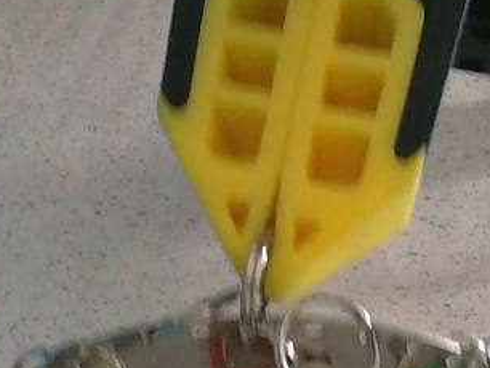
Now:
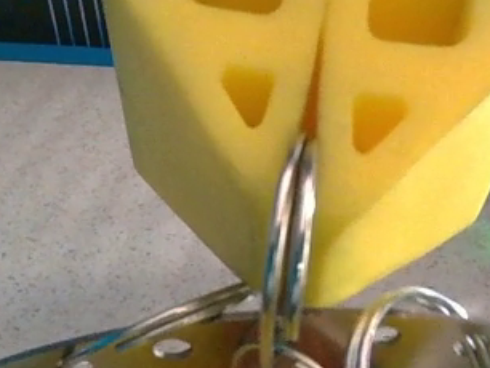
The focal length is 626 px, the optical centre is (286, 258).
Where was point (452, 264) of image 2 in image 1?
out of view
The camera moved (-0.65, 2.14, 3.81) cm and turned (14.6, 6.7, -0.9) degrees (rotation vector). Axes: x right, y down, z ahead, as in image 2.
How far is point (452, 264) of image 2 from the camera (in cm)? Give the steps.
Match in image 1: out of view, so can't triangulate
Estimated depth ≈ 43.2 cm
